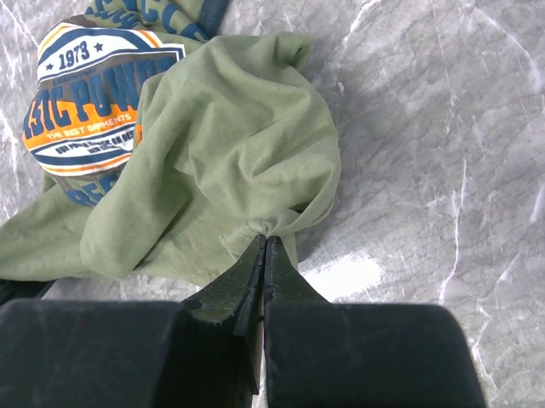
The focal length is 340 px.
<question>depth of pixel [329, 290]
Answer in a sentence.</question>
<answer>Pixel [329, 290] is at a depth of 27.5 centimetres.</answer>
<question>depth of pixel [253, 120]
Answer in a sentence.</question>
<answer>Pixel [253, 120] is at a depth of 20.1 centimetres.</answer>
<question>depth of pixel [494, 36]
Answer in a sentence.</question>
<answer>Pixel [494, 36] is at a depth of 20.8 centimetres.</answer>
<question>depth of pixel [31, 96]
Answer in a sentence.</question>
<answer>Pixel [31, 96] is at a depth of 38.1 centimetres.</answer>
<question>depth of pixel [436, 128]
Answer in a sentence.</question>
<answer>Pixel [436, 128] is at a depth of 22.7 centimetres.</answer>
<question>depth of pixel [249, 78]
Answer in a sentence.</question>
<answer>Pixel [249, 78] is at a depth of 19.4 centimetres.</answer>
